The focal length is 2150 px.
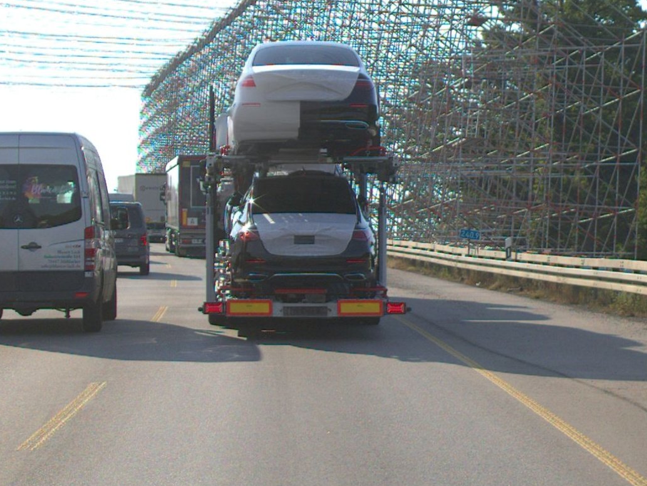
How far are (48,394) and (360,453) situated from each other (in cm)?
500

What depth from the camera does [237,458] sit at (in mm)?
13575

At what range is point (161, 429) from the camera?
1542 cm

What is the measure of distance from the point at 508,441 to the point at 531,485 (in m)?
2.66

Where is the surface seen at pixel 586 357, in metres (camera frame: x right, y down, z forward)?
(2.91, 1.26, 23.74)

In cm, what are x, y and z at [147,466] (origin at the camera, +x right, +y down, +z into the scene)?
(-108, 136, 1317)

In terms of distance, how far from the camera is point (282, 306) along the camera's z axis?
86.5 ft

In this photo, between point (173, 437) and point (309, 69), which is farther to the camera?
point (309, 69)

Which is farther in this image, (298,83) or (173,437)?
(298,83)

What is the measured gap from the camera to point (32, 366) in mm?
21623

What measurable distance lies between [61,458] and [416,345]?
41.6 ft

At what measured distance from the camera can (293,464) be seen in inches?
528

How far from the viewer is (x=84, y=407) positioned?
16984 mm

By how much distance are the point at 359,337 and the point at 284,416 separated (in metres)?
10.3

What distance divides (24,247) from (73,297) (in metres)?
0.88

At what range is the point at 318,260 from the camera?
25.9 meters

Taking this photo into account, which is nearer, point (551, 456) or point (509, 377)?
point (551, 456)

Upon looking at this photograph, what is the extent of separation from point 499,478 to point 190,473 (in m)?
1.85

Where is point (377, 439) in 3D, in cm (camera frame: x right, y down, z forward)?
(37, 136, 1497)

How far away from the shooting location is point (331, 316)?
28.2 metres

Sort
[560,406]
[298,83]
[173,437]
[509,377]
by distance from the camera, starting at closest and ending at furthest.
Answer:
1. [173,437]
2. [560,406]
3. [509,377]
4. [298,83]

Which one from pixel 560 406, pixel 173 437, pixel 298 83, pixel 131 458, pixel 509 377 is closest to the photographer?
pixel 131 458

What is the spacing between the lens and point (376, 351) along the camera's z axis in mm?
24534
